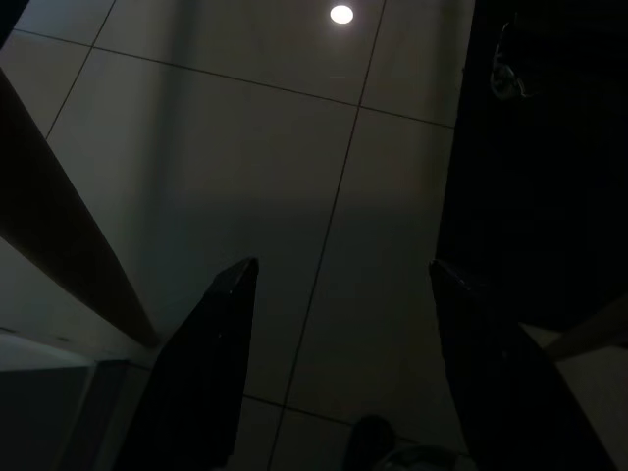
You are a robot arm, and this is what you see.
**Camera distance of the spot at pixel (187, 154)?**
83 centimetres

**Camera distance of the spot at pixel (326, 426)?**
68 centimetres

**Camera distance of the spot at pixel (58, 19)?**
90 centimetres

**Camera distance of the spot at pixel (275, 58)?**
90 centimetres

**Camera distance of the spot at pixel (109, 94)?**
86 centimetres

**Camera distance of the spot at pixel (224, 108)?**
86 centimetres

